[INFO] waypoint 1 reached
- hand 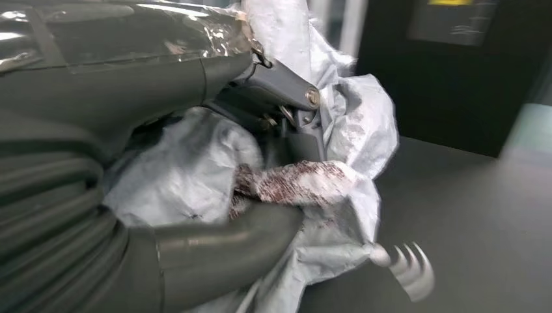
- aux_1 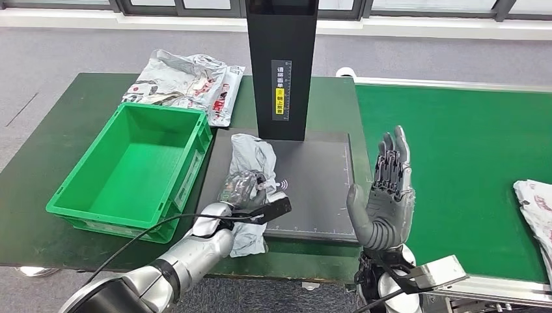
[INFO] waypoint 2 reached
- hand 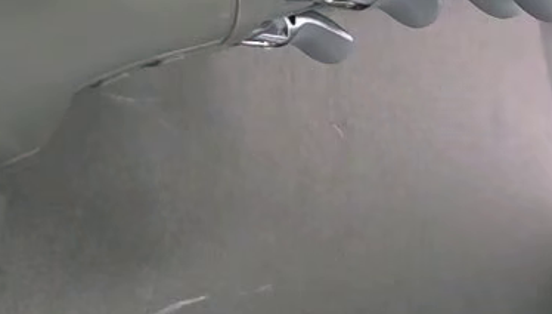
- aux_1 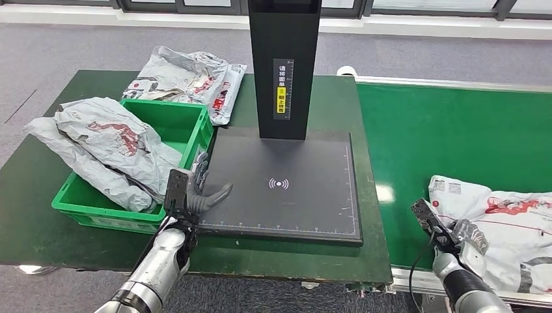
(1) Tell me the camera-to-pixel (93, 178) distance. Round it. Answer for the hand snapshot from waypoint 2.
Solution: Looks like 19 cm.
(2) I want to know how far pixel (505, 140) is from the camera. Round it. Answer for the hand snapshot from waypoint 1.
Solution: About 24 cm.
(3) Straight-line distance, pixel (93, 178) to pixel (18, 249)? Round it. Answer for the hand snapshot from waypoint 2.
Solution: Looks like 3 cm.
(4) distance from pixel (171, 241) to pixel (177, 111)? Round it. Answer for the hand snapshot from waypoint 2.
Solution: They're about 4 cm apart.
